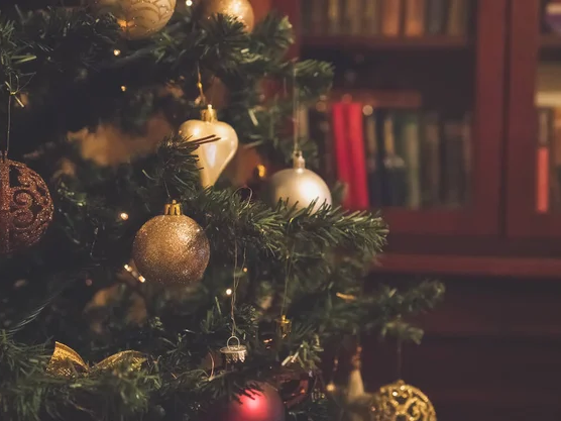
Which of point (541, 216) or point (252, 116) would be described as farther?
point (541, 216)

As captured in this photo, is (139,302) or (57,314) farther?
(139,302)

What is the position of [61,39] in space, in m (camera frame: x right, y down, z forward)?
(-0.23, -0.18, 0.81)

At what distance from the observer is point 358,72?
159 cm

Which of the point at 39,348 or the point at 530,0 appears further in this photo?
the point at 530,0

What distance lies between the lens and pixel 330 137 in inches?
60.9

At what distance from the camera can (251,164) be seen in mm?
1465

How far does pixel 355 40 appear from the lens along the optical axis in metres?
1.54

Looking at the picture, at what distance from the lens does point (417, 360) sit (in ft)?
4.92

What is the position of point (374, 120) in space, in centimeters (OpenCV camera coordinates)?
(19, -18, 155)

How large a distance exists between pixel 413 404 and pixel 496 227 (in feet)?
1.66

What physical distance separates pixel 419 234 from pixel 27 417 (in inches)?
37.6

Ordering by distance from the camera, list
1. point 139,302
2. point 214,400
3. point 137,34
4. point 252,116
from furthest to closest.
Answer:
point 139,302, point 252,116, point 137,34, point 214,400

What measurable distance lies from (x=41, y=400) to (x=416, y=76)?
1.11m

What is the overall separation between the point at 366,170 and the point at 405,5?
0.33 meters

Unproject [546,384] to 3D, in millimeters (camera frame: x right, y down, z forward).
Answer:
(496, 324, 1460)

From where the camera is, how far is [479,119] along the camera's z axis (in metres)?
1.46

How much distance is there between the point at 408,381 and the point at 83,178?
2.51ft

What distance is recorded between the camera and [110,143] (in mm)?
1445

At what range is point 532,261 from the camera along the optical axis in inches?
56.1

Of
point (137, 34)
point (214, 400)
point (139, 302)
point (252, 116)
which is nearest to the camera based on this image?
point (214, 400)

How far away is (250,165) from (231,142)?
1.83ft

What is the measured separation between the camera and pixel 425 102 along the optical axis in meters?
1.57
